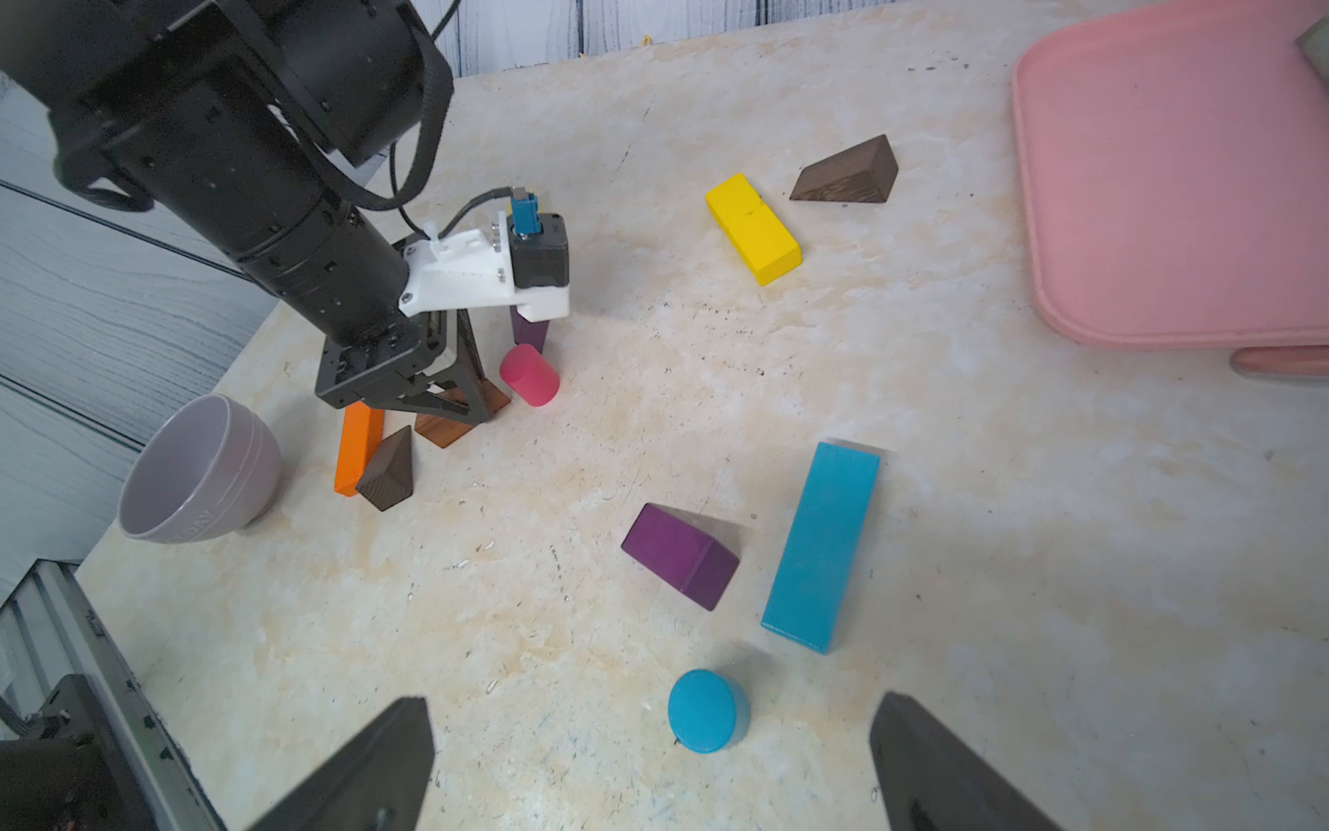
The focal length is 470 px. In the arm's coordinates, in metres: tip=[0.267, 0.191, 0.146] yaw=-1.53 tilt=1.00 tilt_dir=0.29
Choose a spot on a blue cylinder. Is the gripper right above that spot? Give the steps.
Blue cylinder: at (709, 711)
Where the gripper would land: (768, 710)
Gap right in the image ≈ -0.019 m
Gap up in the image ≈ -0.001 m
Image right, in the arm's axes = (cos(yaw), sin(yaw)) = (cos(-1.53), sin(-1.53)) = (0.041, -0.999)
Image up, in the arm's axes = (-sin(yaw), cos(yaw)) = (0.999, 0.041)
Move = gap right · image right + gap up · image up = -0.019 · (0.041, -0.999) + (-0.001) · (0.999, 0.041) = (-0.002, 0.019) m
Goal = tip + move = (0.267, 0.191) + (-0.002, 0.019) = (0.265, 0.210) m
Length of the move = √((-0.002)² + 0.019²) = 0.019 m
Lined up (within 0.02 m)? 0.019 < 0.02, so yes
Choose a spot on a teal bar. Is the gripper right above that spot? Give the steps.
Teal bar: at (821, 546)
Where the gripper would land: (768, 710)
Gap right in the image ≈ 0.033 m
Gap up in the image ≈ 0.062 m
Image right, in the arm's axes = (cos(yaw), sin(yaw)) = (cos(-1.53), sin(-1.53)) = (0.041, -0.999)
Image up, in the arm's axes = (-sin(yaw), cos(yaw)) = (0.999, 0.041)
Move = gap right · image right + gap up · image up = 0.033 · (0.041, -0.999) + 0.062 · (0.999, 0.041) = (0.063, -0.030) m
Goal = tip + move = (0.267, 0.191) + (0.063, -0.030) = (0.330, 0.161) m
Length of the move = √(0.063² + (-0.030)²) = 0.070 m
Lined up (within 0.02 m)? 0.070 ≥ 0.02, so no
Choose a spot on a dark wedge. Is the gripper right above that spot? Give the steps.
Dark wedge: at (389, 471)
Where the gripper would land: (768, 710)
Gap right in the image ≈ -0.250 m
Gap up in the image ≈ 0.136 m
Image right, in the arm's axes = (cos(yaw), sin(yaw)) = (cos(-1.53), sin(-1.53)) = (0.041, -0.999)
Image up, in the arm's axes = (-sin(yaw), cos(yaw)) = (0.999, 0.041)
Move = gap right · image right + gap up · image up = -0.250 · (0.041, -0.999) + 0.136 · (0.999, 0.041) = (0.126, 0.255) m
Goal = tip + move = (0.267, 0.191) + (0.126, 0.255) = (0.393, 0.446) m
Length of the move = √(0.126² + 0.255²) = 0.284 m
Lined up (within 0.02 m)? 0.284 ≥ 0.02, so no
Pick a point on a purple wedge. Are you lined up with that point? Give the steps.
Purple wedge: at (679, 555)
Where the gripper would land: (768, 710)
Gap right in the image ≈ -0.034 m
Gap up in the image ≈ 0.062 m
Image right, in the arm's axes = (cos(yaw), sin(yaw)) = (cos(-1.53), sin(-1.53)) = (0.041, -0.999)
Image up, in the arm's axes = (-sin(yaw), cos(yaw)) = (0.999, 0.041)
Move = gap right · image right + gap up · image up = -0.034 · (0.041, -0.999) + 0.062 · (0.999, 0.041) = (0.061, 0.037) m
Goal = tip + move = (0.267, 0.191) + (0.061, 0.037) = (0.328, 0.228) m
Length of the move = √(0.061² + 0.037²) = 0.071 m
Lined up (within 0.02 m)? 0.071 ≥ 0.02, so no
